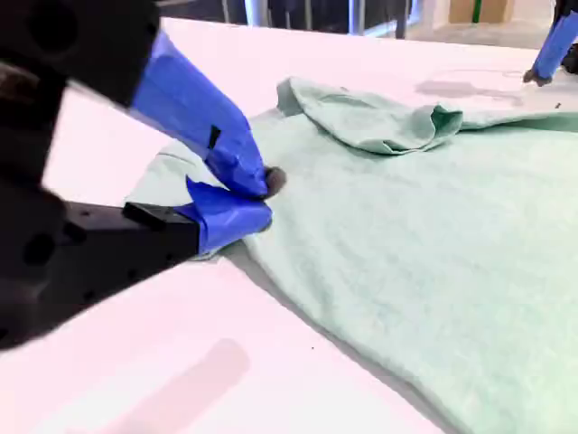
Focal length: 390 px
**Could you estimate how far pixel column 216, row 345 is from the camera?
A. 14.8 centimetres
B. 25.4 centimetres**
A. 14.8 centimetres

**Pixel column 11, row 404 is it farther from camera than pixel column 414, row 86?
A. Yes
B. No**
B. No

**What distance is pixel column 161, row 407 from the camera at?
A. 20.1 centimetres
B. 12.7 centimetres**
B. 12.7 centimetres

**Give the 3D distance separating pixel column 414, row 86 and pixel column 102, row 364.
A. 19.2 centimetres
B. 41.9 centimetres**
B. 41.9 centimetres

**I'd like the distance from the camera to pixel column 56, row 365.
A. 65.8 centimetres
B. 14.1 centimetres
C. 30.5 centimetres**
B. 14.1 centimetres

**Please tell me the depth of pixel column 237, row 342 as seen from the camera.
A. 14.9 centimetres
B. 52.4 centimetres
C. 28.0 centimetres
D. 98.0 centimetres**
A. 14.9 centimetres

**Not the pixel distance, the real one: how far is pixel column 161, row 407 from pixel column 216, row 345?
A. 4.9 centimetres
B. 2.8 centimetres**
B. 2.8 centimetres

